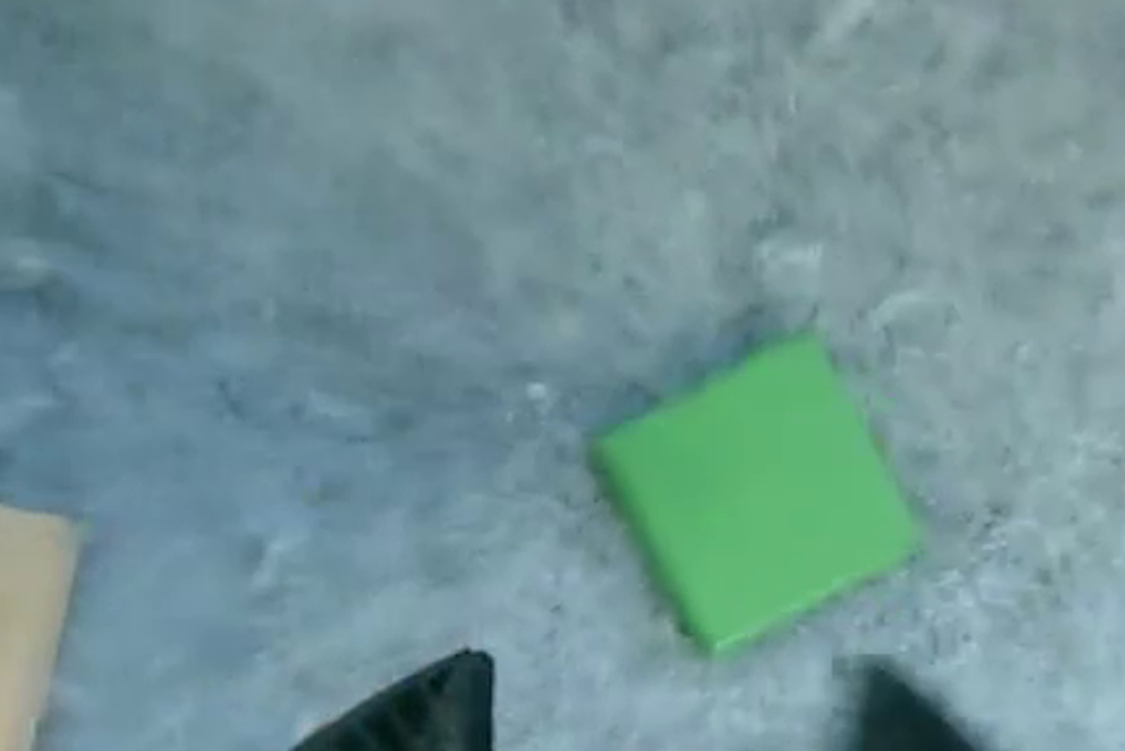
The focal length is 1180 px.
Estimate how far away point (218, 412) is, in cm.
17.1
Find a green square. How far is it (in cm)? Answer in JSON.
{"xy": [757, 495], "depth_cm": 16.9}
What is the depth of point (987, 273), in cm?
18.1
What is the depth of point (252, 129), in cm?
17.4
